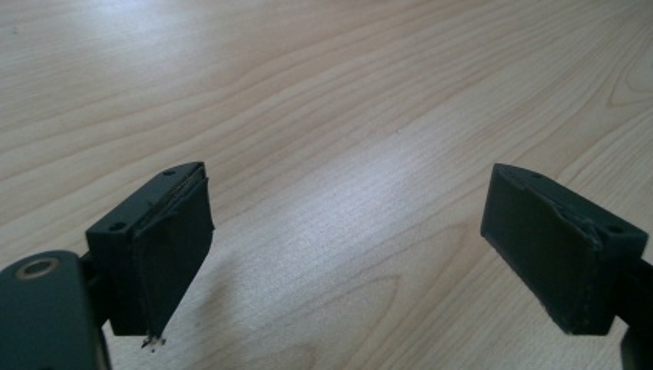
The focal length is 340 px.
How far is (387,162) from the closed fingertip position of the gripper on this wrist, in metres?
0.048

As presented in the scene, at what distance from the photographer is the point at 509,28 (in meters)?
0.233

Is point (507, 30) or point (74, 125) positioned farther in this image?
point (507, 30)

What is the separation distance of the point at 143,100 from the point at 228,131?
4.4 centimetres

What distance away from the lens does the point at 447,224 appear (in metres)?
0.140

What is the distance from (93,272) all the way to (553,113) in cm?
22.1

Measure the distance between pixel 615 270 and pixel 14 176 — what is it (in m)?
0.189

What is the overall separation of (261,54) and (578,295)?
0.570 ft

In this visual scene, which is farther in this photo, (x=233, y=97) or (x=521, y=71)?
(x=521, y=71)

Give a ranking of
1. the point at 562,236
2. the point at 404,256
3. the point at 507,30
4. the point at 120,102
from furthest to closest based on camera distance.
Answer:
the point at 507,30, the point at 120,102, the point at 404,256, the point at 562,236

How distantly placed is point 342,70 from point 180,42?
9.0 cm

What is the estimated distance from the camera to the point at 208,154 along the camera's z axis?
144 millimetres

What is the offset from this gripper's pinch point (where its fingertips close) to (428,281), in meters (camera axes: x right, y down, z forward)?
(0.029, 0.034, 0.014)

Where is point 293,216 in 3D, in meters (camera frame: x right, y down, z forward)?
(-0.013, 0.012, 0.134)

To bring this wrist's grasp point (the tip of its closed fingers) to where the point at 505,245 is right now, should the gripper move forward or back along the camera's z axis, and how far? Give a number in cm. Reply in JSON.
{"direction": "back", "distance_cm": 2.0}

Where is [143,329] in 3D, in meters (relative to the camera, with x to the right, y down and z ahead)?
(-0.038, 0.030, 0.069)

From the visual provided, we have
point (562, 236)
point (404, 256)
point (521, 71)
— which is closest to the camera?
point (562, 236)

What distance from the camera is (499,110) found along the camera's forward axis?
184mm

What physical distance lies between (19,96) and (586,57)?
1.066ft

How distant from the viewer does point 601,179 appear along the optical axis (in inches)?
6.47

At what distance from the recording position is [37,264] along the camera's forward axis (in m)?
0.064

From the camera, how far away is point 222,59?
17.8 centimetres

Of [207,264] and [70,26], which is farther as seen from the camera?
[70,26]

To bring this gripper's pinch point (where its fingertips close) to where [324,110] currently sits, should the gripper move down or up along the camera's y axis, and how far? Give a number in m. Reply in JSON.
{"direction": "up", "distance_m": 0.039}

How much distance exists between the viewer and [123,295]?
67 millimetres

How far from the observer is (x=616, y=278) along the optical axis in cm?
6.5

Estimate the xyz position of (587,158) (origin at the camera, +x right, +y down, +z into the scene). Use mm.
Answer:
(135, -14, 172)
